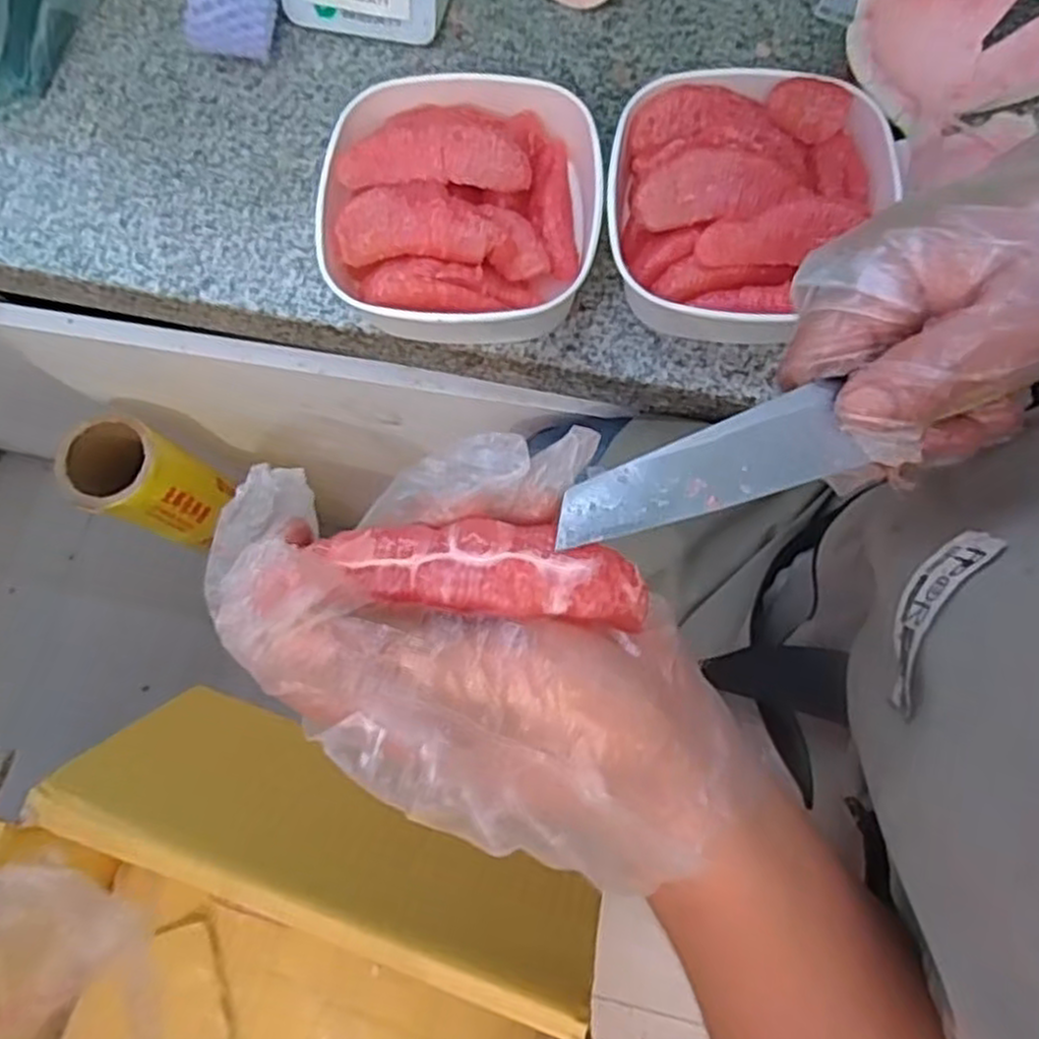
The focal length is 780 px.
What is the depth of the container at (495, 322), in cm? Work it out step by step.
Opposite edges: (315, 209), (603, 209)
True size ≈ 17.7 cm
Apparent size = 603 − 315 = 288 px
Depth = focal length × true size / apparent size = 780 × 17.7 / 288 = 47.9 cm
